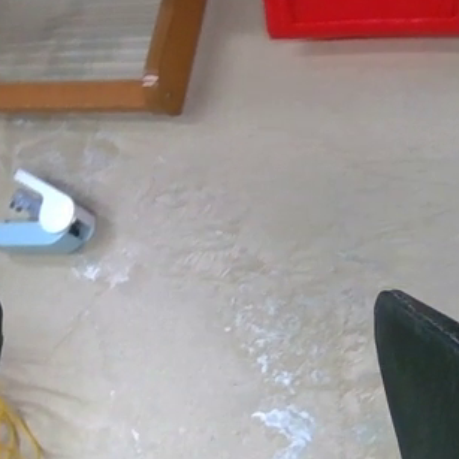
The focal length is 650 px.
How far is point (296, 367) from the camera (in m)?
0.346
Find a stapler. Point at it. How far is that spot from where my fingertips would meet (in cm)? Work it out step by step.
Where the fingertips would meet: at (185, 302), depth ≈ 15.0 cm
Stapler: at (56, 232), depth ≈ 39.6 cm
Ahead = object depth − fingertip depth = 39.6 − 15.0 = 24.6 cm
Right of the fingertips ≈ -8.2 cm
Down from the fingertips ≈ -1.8 cm
Straight-line distance = √(ahead² + right² + down²) = √(24.6² + (-8.2)² + (-1.8)²) = 26.0 cm
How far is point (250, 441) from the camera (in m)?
0.342
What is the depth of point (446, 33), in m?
0.357
